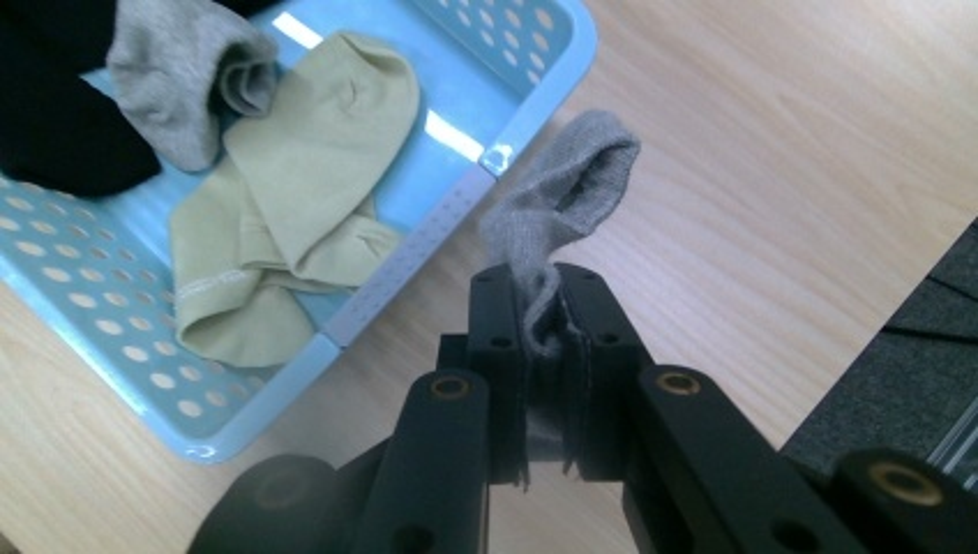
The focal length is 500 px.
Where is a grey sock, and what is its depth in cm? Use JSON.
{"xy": [192, 58], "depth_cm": 22.0}
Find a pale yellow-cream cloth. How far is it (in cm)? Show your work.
Position in the image: (275, 229)
Endpoints: (178, 331), (414, 80)
Apparent span = √((414 − 178)² + (331 − 80)²) = 345 px
Real span ≈ 15.6 cm
Depth = focal length × real span ÷ apparent span = 500 × 15.6 ÷ 345 = 22.6 cm
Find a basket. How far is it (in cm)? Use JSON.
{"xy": [501, 51], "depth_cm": 23.6}
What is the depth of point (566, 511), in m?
0.246
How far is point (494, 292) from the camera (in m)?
0.096
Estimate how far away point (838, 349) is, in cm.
24.3
